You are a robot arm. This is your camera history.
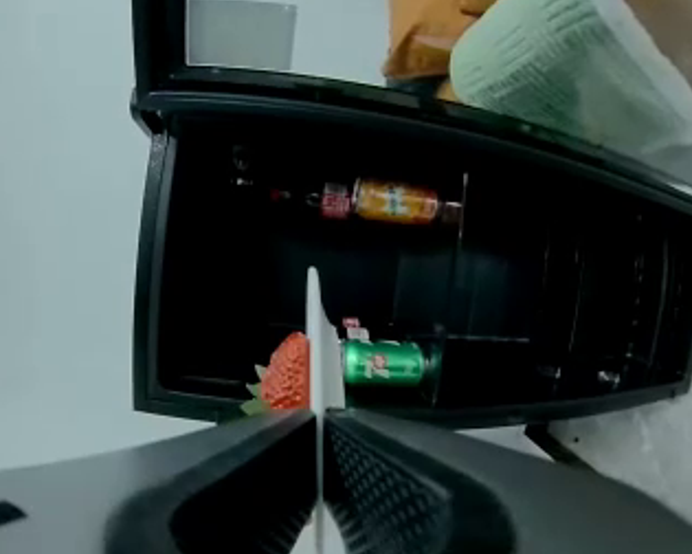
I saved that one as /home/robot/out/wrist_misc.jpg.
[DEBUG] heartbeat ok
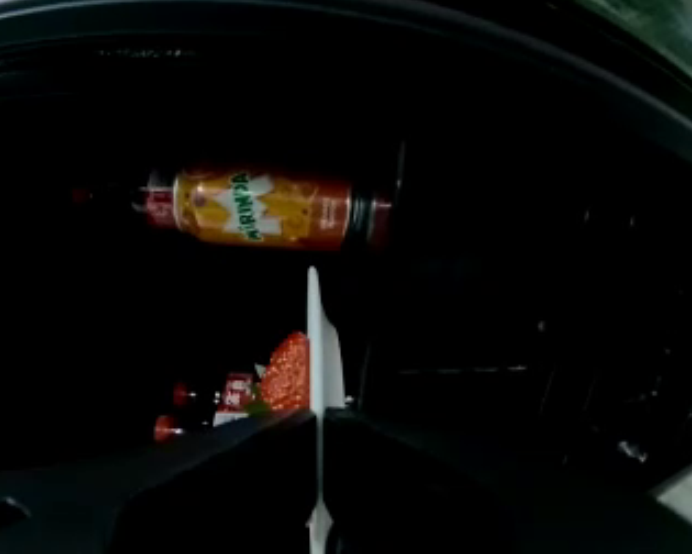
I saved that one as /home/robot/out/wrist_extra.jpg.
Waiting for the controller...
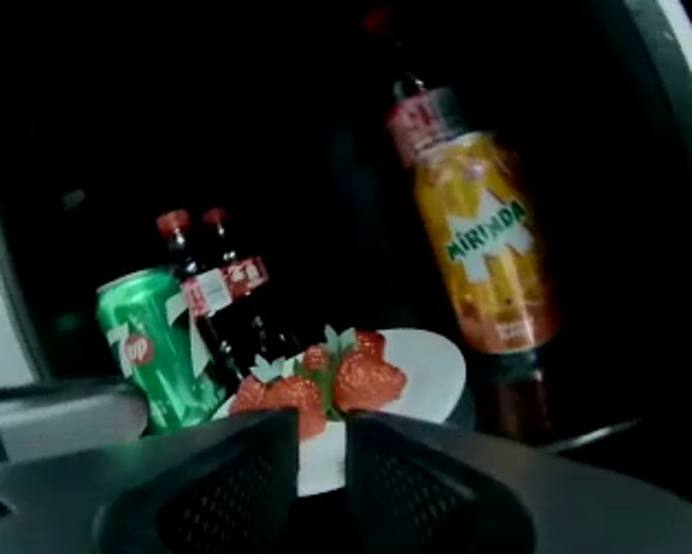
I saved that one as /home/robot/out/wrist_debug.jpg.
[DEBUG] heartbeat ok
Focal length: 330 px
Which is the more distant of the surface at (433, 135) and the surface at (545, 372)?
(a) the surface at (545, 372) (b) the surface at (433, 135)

b

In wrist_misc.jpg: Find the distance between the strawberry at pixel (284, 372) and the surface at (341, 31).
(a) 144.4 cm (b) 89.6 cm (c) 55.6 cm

b

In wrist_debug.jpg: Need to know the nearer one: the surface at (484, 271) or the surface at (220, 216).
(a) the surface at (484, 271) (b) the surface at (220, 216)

a

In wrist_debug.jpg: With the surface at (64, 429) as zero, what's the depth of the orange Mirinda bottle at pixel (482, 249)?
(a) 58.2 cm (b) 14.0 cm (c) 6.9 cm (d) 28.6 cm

c

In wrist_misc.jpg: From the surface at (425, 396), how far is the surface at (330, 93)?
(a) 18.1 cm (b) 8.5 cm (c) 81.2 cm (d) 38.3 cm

d

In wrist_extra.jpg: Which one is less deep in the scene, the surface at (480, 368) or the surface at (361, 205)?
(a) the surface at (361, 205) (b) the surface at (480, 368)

a

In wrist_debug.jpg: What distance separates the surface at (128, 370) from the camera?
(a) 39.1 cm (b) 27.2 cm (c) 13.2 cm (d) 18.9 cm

d

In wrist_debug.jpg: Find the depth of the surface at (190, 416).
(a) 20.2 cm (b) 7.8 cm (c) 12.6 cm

a

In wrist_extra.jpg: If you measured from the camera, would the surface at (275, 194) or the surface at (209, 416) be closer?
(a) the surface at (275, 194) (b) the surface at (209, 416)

a

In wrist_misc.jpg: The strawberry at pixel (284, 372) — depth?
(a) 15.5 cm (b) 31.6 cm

a

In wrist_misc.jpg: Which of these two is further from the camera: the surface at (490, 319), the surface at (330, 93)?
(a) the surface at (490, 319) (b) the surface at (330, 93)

a

